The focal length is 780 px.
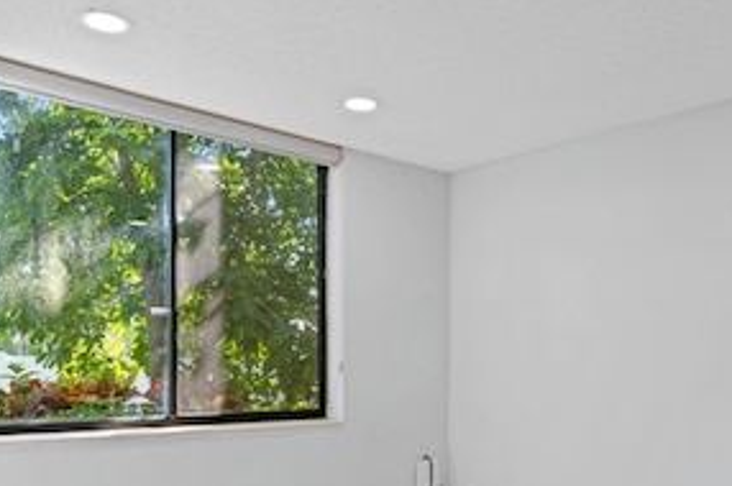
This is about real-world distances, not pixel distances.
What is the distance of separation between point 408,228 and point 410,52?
1.66m

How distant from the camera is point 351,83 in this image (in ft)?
11.3

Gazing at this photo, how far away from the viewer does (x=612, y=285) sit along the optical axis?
12.7 feet

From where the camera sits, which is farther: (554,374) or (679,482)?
(554,374)

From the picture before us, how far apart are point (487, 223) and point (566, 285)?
2.29 feet

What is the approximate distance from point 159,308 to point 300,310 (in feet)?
2.72

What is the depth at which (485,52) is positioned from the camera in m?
3.09

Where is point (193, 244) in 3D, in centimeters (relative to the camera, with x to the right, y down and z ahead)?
(-82, 3, 391)

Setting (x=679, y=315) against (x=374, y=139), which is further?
(x=374, y=139)

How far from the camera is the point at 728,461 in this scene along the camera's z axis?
3.26m

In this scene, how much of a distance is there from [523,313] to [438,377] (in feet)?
2.32

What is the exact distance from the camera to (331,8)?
2.78m

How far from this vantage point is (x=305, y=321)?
170 inches

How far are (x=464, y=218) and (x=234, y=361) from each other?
1654 millimetres

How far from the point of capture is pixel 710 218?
3508 mm

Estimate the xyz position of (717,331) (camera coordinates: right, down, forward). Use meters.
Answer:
(1.62, 0.40, 3.40)

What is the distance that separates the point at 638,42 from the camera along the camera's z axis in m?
2.95

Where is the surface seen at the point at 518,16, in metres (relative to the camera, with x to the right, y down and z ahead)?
(0.54, -0.77, 2.78)

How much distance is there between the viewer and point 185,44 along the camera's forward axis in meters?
3.10

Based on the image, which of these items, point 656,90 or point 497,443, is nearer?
point 656,90

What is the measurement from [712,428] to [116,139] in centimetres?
303
